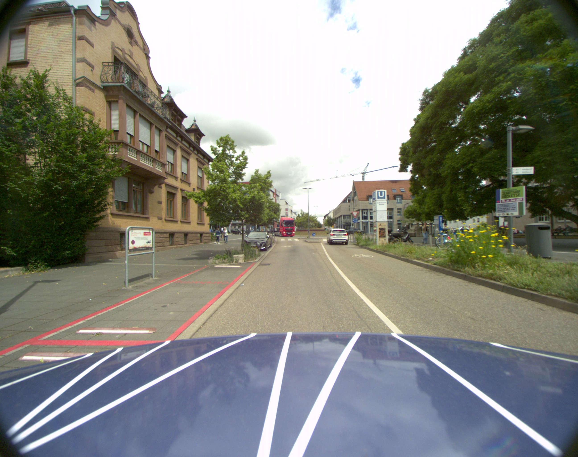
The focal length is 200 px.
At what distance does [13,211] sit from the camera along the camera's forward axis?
655 centimetres

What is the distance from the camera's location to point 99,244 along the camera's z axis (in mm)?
9488

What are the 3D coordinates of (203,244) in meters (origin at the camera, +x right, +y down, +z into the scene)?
(-8.54, 1.37, 19.98)

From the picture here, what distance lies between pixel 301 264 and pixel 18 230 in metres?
10.1

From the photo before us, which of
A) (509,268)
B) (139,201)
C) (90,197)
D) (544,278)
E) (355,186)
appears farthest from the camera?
(355,186)

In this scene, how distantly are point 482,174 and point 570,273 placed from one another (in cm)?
963

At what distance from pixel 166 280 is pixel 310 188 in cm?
2911

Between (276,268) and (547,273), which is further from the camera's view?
(276,268)

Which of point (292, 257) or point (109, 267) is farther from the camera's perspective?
point (292, 257)

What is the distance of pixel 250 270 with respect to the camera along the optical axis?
8625 mm

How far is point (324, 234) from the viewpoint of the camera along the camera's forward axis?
42.8 m

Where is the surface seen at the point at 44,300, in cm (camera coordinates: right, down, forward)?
(-586, 164, 484)

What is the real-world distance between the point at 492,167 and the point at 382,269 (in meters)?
9.64

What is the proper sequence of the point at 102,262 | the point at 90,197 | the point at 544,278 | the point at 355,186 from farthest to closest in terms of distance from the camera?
the point at 355,186
the point at 102,262
the point at 90,197
the point at 544,278

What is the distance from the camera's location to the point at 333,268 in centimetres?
848

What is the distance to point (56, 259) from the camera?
7.65m

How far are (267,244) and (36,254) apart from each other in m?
10.9

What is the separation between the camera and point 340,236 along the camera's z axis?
18749 millimetres

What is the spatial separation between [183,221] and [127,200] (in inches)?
229

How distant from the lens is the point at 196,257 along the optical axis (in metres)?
11.9

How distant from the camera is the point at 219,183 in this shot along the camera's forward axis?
9152 mm

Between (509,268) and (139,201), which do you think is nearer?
(509,268)

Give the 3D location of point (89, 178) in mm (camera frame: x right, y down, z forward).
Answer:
(-7202, -1888, 7294)
